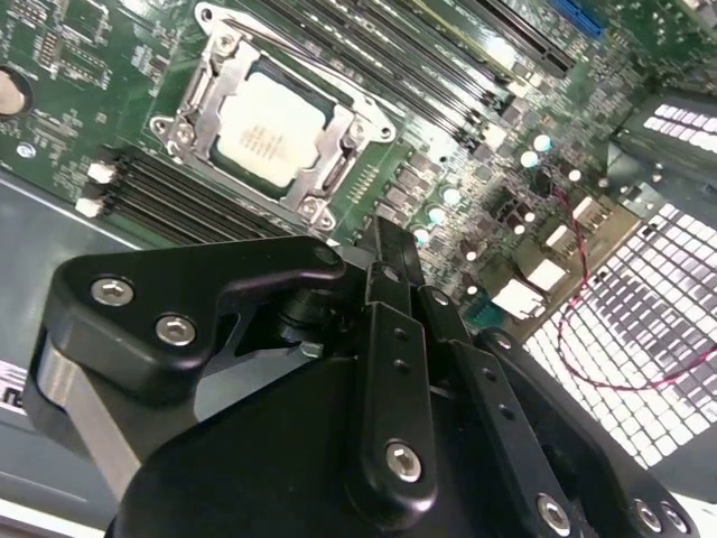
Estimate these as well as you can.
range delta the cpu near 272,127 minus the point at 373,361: 5 in.
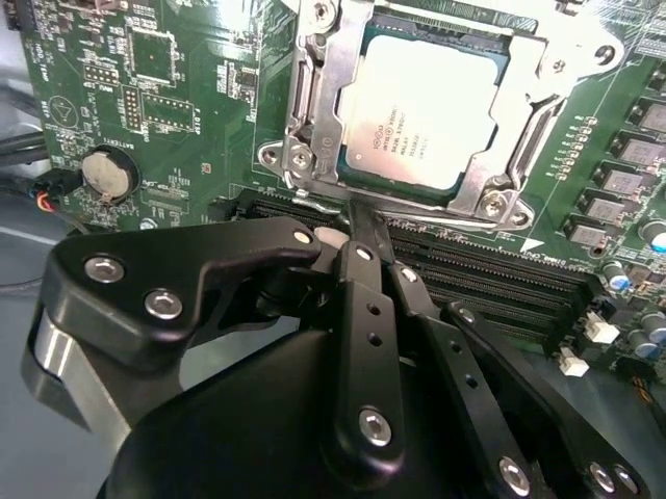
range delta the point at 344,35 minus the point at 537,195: -1 in.
